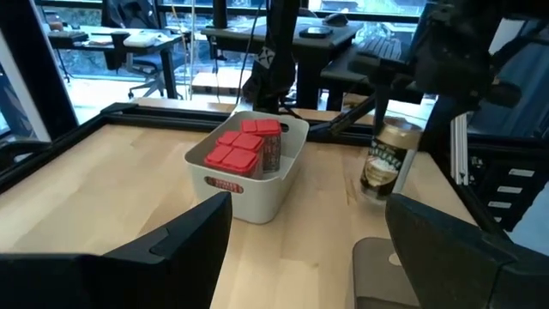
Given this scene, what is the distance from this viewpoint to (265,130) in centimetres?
44.2

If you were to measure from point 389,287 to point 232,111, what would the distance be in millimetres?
530

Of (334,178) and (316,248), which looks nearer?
(316,248)

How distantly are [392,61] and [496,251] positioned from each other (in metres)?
0.300

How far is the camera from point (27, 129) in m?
2.285

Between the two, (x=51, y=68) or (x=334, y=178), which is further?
(x=51, y=68)

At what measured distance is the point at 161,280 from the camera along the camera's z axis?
0.058 m

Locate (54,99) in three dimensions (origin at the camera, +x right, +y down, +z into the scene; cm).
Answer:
(-93.5, -24.2, 115.3)

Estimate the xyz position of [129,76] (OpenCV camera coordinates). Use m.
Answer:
(-1.752, -0.956, 3.265)

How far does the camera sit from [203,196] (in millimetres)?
390

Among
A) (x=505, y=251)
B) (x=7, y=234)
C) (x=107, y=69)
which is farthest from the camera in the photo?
(x=107, y=69)

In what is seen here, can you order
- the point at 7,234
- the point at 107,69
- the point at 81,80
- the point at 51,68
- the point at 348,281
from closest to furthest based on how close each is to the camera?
the point at 348,281 → the point at 7,234 → the point at 51,68 → the point at 107,69 → the point at 81,80

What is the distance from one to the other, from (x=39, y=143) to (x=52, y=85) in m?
0.857

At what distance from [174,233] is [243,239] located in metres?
0.304

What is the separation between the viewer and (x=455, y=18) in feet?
0.887

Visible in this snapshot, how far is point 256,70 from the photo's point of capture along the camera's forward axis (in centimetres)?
53.6

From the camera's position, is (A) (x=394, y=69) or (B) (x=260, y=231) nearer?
(A) (x=394, y=69)

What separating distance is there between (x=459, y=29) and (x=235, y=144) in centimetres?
29.1

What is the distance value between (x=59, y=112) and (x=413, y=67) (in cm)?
139.9

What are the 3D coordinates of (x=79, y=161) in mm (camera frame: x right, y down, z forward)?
(-355, 7, 493)

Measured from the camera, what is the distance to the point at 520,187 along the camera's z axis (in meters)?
0.576

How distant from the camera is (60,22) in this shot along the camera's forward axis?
6.887ft

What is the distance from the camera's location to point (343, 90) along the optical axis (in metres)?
0.854
